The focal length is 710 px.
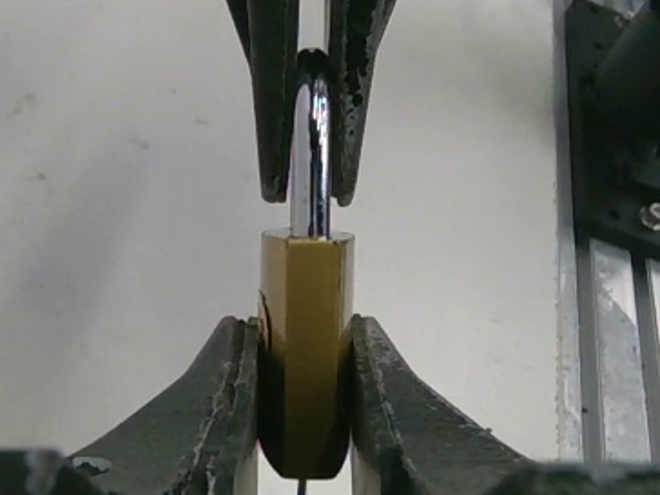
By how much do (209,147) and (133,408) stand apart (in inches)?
4.68

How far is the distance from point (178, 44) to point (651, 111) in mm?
236

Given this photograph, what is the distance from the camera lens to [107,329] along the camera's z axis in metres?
0.236

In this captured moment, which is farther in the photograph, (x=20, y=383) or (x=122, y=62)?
(x=122, y=62)

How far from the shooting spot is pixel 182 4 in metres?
0.346

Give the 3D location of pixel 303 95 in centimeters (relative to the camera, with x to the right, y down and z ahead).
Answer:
(-0.5, -2.6, 12.1)

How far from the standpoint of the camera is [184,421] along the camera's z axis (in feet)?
0.292

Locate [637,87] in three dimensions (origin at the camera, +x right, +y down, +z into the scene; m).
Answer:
(0.154, -0.080, 0.360)

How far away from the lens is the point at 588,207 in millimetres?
337

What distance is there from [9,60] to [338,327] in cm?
24.1

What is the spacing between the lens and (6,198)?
25.4 centimetres

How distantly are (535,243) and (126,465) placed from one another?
275 millimetres

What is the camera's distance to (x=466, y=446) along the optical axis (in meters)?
0.081

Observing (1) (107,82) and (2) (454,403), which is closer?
(2) (454,403)

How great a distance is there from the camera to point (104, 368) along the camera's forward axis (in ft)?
0.748

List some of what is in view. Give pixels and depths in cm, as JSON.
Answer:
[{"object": "padlock", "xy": [305, 305], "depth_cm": 11.3}, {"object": "shackle", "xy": [310, 151], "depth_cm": 11.8}]

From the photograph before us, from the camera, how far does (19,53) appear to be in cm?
29.6

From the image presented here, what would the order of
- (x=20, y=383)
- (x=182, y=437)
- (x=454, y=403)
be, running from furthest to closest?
(x=454, y=403) > (x=20, y=383) > (x=182, y=437)
